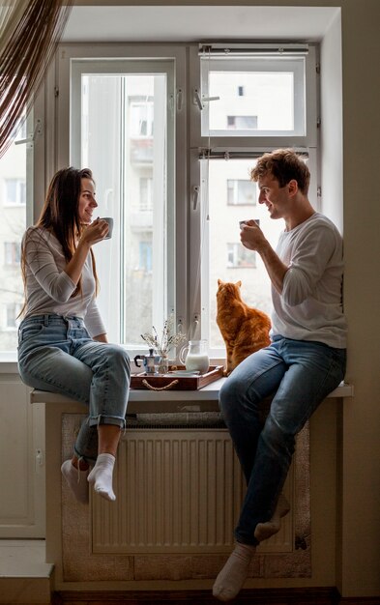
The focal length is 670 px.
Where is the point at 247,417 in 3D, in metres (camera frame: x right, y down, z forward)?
(0.18, 0.36, 2.11)

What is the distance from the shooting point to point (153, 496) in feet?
7.45

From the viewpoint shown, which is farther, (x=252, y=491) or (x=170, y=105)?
(x=170, y=105)

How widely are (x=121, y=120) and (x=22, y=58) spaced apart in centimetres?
57

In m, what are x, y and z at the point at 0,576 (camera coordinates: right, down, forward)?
(-0.63, 0.91, 2.22)

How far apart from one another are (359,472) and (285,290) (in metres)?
0.68

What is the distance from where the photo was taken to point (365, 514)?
2273mm

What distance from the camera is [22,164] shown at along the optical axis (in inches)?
102

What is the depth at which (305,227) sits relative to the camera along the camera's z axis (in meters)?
2.22

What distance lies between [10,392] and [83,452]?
61 centimetres

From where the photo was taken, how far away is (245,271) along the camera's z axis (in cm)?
262

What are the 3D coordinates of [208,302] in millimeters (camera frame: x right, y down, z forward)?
(71, 2, 2594)

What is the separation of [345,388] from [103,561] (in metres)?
1.01

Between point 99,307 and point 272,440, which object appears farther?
point 99,307

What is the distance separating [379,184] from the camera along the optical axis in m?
2.27

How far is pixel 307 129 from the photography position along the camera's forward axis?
101 inches

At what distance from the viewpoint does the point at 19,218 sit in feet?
8.59

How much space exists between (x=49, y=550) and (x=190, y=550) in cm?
48

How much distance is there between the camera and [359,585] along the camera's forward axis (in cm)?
227

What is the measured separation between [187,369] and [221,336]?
0.83 ft
